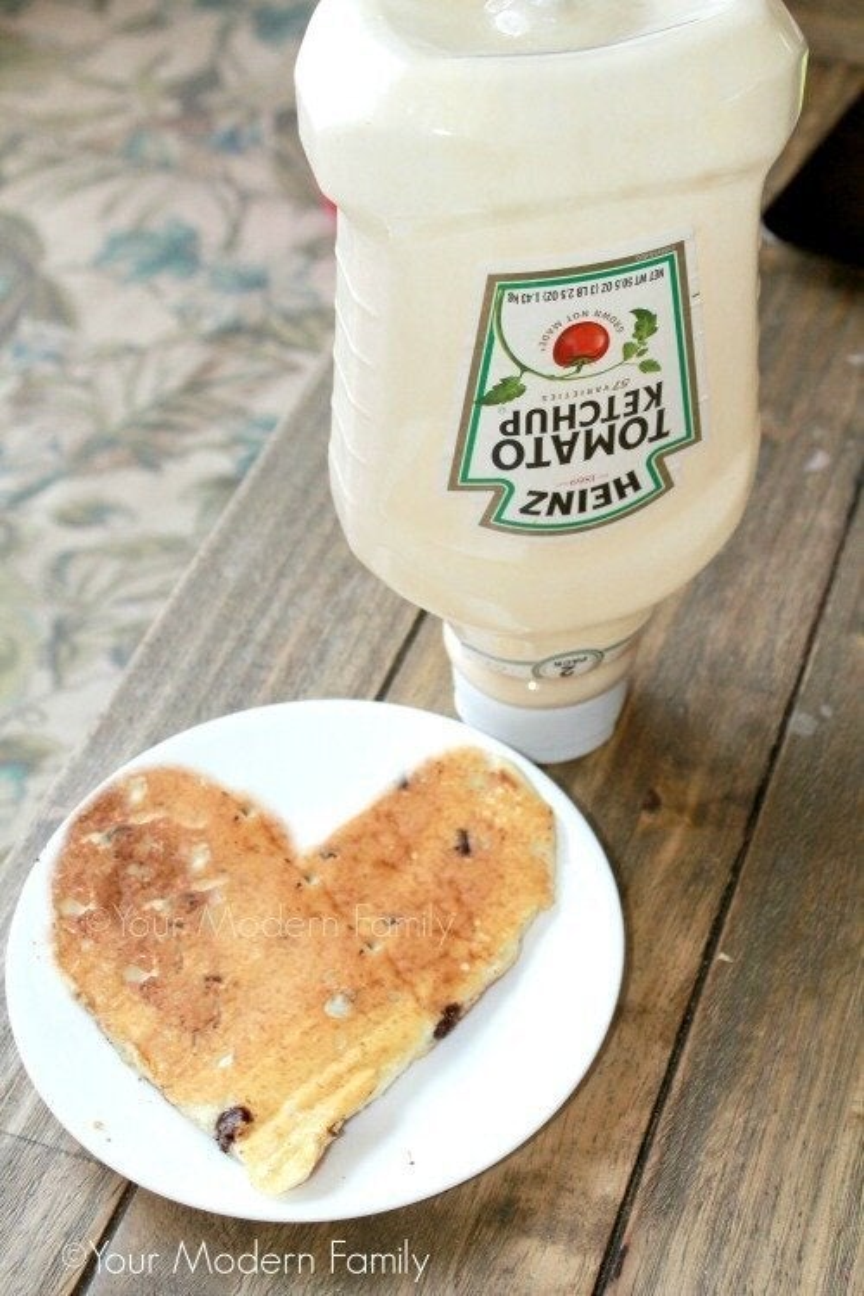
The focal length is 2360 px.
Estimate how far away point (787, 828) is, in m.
0.701
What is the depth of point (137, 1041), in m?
0.629
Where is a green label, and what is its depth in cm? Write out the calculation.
Location: (581, 393)
Edge pixels: (508, 527), (657, 247)
Apparent size = sqrt((657 - 508)^2 + (527 - 247)^2) = 317 px
Physical size: about 8.1 cm
Distance = focal length * physical size / apparent size = 2360 * 8.1 / 317 = 60.3 cm
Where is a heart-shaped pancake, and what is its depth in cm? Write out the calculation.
Location: (292, 942)
Edge pixels: (82, 997), (552, 873)
Apparent size = sqrt((552 - 82)^2 + (997 - 873)^2) = 486 px
Physical size: about 13.4 cm
Distance = focal length * physical size / apparent size = 2360 * 13.4 / 486 = 65.1 cm
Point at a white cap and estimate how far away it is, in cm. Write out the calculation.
Location: (543, 721)
Edge pixels: (457, 711), (614, 728)
Apparent size = sqrt((614 - 457)^2 + (728 - 711)^2) = 158 px
Physical size: about 4.8 cm
Distance = focal length * physical size / apparent size = 2360 * 4.8 / 158 = 71.7 cm
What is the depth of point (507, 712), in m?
0.708
